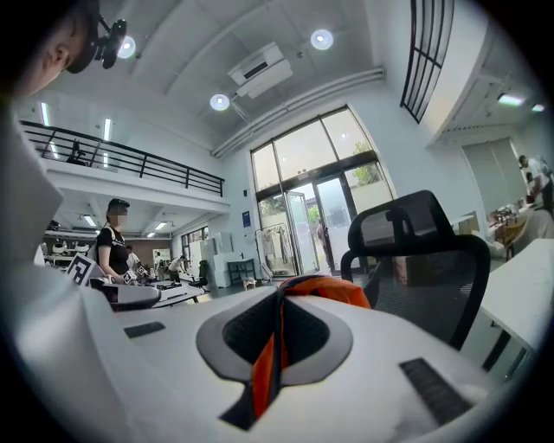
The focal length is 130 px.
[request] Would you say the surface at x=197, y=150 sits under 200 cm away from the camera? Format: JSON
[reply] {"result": false}
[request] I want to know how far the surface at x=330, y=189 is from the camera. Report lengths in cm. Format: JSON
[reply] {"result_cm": 310.6}
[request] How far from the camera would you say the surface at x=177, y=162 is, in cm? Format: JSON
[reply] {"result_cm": 318.7}
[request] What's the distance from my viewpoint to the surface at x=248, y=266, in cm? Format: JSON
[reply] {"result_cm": 365.4}
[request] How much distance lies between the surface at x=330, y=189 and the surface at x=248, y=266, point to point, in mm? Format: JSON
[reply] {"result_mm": 3090}
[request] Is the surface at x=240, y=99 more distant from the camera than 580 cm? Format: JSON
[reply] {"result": false}
